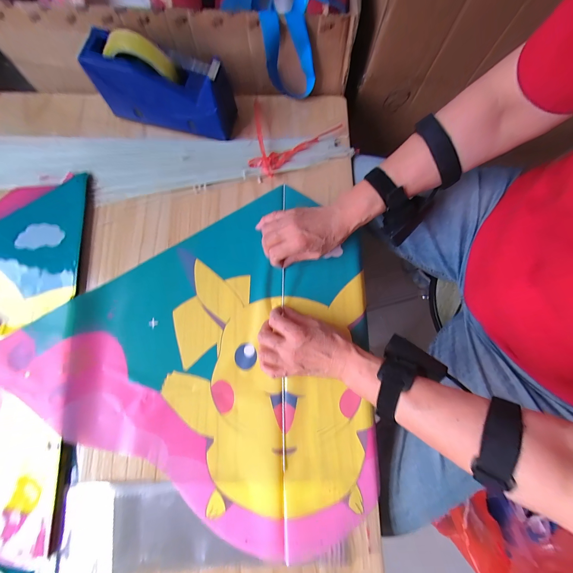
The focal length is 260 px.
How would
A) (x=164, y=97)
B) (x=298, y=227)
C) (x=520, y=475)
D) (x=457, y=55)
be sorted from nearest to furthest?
(x=520, y=475) < (x=298, y=227) < (x=164, y=97) < (x=457, y=55)

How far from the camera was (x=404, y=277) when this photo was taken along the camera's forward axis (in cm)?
92.1

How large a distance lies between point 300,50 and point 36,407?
0.65m

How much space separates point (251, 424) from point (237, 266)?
230mm

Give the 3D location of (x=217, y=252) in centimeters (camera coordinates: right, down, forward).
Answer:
(-10.9, -5.4, 40.3)

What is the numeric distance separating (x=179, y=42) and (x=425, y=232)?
520mm

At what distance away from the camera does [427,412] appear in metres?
0.24

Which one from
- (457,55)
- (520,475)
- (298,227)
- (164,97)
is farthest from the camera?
(457,55)

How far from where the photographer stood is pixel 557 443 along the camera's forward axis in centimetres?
19.3

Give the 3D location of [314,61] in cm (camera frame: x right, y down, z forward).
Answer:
(4.8, -38.2, 43.3)

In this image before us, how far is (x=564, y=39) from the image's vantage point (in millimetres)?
206

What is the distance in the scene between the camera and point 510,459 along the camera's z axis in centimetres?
19.9

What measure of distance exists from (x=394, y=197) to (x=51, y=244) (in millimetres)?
508

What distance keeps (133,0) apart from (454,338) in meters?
0.77

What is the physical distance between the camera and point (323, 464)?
349mm

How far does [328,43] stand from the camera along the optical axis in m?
0.41

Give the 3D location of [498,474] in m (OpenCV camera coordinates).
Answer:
(0.167, 0.148, 0.201)

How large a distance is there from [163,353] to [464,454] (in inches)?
14.69

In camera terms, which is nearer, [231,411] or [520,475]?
[520,475]

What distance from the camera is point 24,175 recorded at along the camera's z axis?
1.421 ft

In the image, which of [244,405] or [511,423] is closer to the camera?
[511,423]

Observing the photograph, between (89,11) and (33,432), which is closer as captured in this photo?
(33,432)

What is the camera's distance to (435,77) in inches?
18.63
